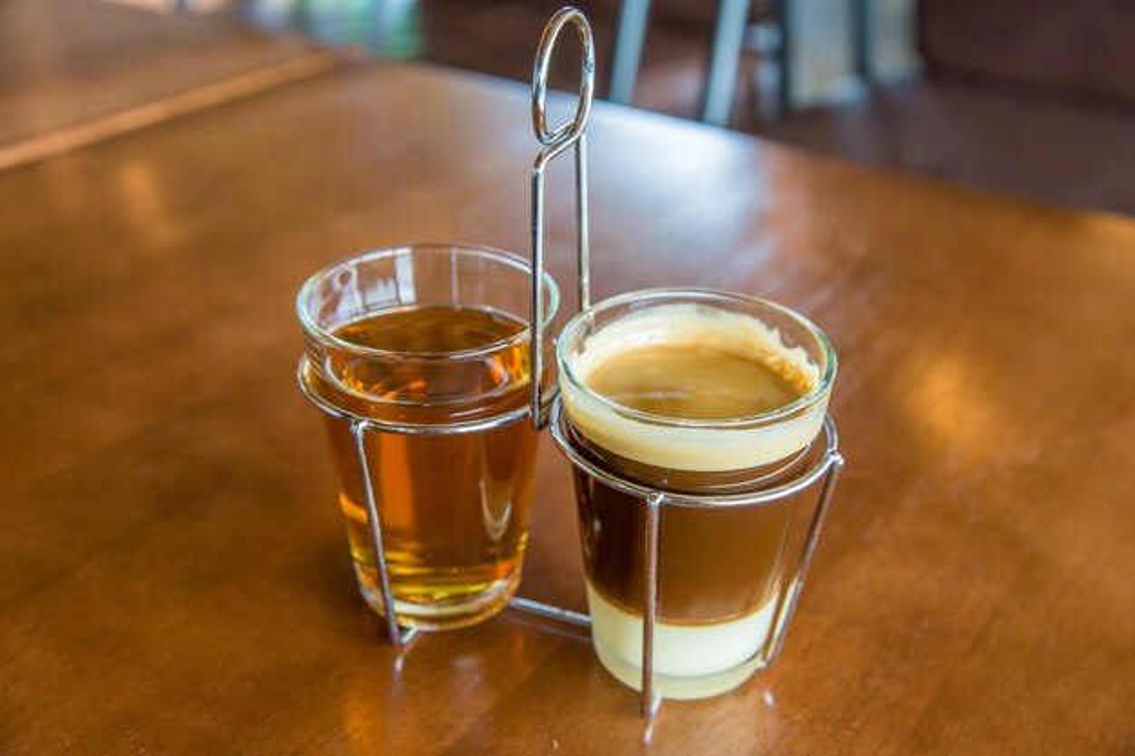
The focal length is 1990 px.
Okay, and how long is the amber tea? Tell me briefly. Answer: End to end, the amber tea spans about 99mm.
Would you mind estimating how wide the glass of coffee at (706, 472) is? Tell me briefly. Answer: The width of the glass of coffee at (706, 472) is 63mm.
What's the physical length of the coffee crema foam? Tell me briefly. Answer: The estimated length of the coffee crema foam is 64mm.
